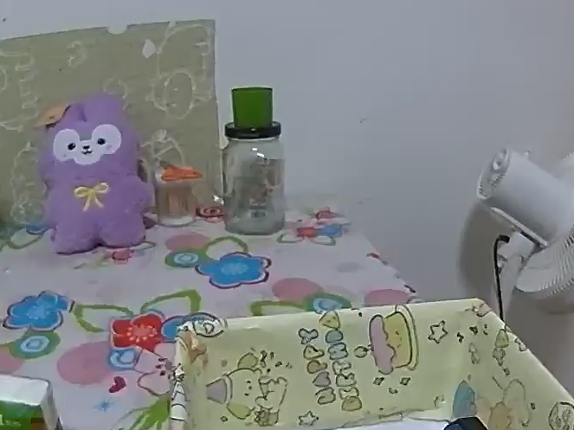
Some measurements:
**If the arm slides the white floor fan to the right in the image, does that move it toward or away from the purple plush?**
Away from

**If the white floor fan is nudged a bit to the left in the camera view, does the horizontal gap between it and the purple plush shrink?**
Yes

